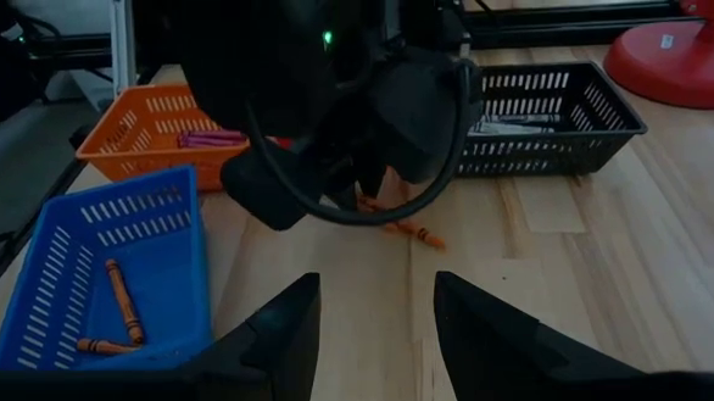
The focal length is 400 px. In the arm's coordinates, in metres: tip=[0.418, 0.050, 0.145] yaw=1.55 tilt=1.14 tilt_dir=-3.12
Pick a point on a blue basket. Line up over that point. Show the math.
Blue basket: at (59, 306)
Going straight down, the gripper lands: below the picture
Gap right in the picture ≈ -0.212 m
Gap up in the picture ≈ 0.079 m
Picture right, in the arm's axes = (cos(yaw), sin(yaw)) = (cos(1.55), sin(1.55)) = (0.021, 1.000)
Picture up, in the arm's axes = (-sin(yaw), cos(yaw)) = (-1.000, 0.021)
Move = gap right × picture right + gap up × picture up = -0.212 × (0.021, 1.000) + 0.079 × (-1.000, 0.021) = (-0.083, -0.210) m
New position = tip + move = (0.418, 0.050) + (-0.083, -0.210) = (0.335, -0.160) m
Length of the move = √((-0.083)² + (-0.210)²) = 0.226 m
Already lined up (within 0.02 m)? 0.226 ≥ 0.02, so no
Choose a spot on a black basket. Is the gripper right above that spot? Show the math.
Black basket: at (545, 111)
Going straight down, the gripper lands: below the picture
Gap right in the picture ≈ 0.182 m
Gap up in the picture ≈ 0.291 m
Picture right, in the arm's axes = (cos(yaw), sin(yaw)) = (cos(1.55), sin(1.55)) = (0.021, 1.000)
Picture up, in the arm's axes = (-sin(yaw), cos(yaw)) = (-1.000, 0.021)
Move = gap right × picture right + gap up × picture up = 0.182 × (0.021, 1.000) + 0.291 × (-1.000, 0.021) = (-0.287, 0.188) m
New position = tip + move = (0.418, 0.050) + (-0.287, 0.188) = (0.131, 0.238) m
Length of the move = √((-0.287)² + 0.188²) = 0.343 m
Lined up (within 0.02 m)? 0.343 ≥ 0.02, so no
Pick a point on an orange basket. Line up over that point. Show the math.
Orange basket: at (144, 127)
Going straight down, the gripper lands: below the picture
Gap right in the picture ≈ -0.229 m
Gap up in the picture ≈ 0.295 m
Picture right, in the arm's axes = (cos(yaw), sin(yaw)) = (cos(1.55), sin(1.55)) = (0.021, 1.000)
Picture up, in the arm's axes = (-sin(yaw), cos(yaw)) = (-1.000, 0.021)
Move = gap right × picture right + gap up × picture up = -0.229 × (0.021, 1.000) + 0.295 × (-1.000, 0.021) = (-0.300, -0.223) m
New position = tip + move = (0.418, 0.050) + (-0.300, -0.223) = (0.118, -0.173) m
Length of the move = √((-0.300)² + (-0.223)²) = 0.374 m
Already lined up (within 0.02 m)? 0.374 ≥ 0.02, so no
